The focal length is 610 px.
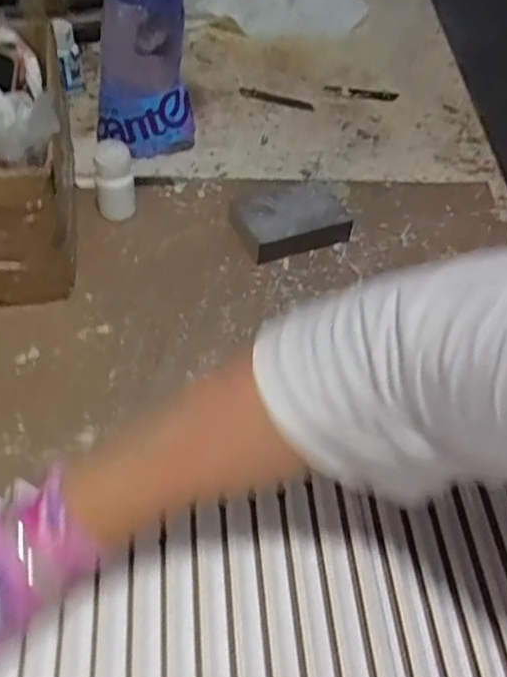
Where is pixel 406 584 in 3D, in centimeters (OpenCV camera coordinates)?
(9.6, 15.4, 37.0)

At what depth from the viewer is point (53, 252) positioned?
530 millimetres

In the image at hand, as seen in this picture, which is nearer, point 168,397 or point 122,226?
point 168,397

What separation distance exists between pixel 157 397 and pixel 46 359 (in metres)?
0.10

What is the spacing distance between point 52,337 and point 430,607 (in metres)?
0.37

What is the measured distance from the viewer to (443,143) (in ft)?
2.52

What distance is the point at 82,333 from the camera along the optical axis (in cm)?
53.5

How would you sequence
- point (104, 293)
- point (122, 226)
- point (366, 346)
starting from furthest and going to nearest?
point (122, 226) > point (104, 293) > point (366, 346)

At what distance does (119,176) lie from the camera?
62.1 cm

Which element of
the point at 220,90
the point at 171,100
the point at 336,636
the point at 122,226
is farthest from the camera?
the point at 220,90

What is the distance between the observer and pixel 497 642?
351mm

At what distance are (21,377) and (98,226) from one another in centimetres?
19.6

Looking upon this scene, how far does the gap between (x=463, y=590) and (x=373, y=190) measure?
0.44m

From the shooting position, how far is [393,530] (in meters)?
0.38

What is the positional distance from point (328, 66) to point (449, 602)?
73.8 centimetres

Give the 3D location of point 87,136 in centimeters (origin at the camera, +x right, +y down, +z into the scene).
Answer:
(-20.5, -24.1, 78.9)

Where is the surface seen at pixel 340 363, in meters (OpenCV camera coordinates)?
(0.041, 0.013, 0.297)

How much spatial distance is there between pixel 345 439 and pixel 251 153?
55.5 centimetres

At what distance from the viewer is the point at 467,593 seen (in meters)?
0.37

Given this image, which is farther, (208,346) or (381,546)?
(208,346)

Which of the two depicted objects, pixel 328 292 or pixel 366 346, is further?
pixel 328 292

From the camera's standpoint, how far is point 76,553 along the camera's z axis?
1.002 feet

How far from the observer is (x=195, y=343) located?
53.3 cm
